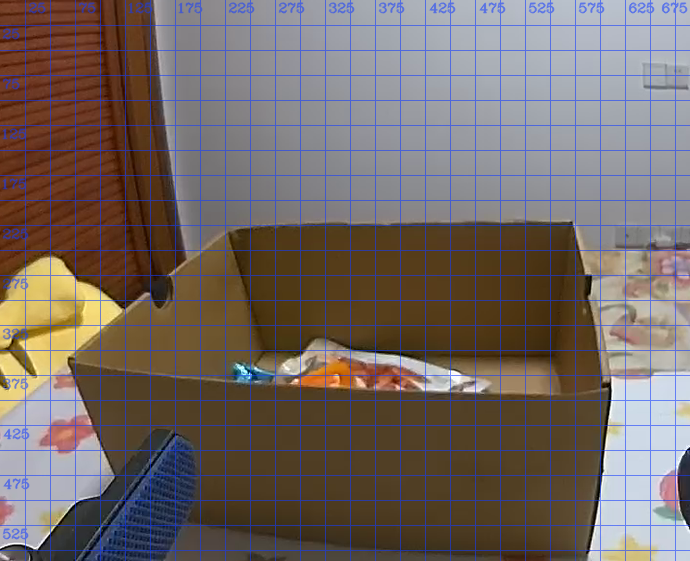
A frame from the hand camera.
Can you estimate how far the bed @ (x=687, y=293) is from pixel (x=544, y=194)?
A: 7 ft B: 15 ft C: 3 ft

C

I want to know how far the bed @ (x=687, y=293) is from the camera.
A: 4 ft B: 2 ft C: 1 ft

A

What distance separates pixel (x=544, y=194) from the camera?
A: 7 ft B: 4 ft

A

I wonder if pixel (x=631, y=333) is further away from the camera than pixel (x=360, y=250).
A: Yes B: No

A

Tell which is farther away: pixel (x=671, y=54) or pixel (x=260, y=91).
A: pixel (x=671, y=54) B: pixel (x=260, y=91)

B

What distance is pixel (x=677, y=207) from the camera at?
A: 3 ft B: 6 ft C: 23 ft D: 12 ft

B

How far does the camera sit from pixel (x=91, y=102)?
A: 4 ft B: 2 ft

A

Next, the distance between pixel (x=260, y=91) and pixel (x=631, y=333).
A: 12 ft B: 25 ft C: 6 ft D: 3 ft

C

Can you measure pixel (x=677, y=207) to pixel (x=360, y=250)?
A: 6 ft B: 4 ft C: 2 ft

A

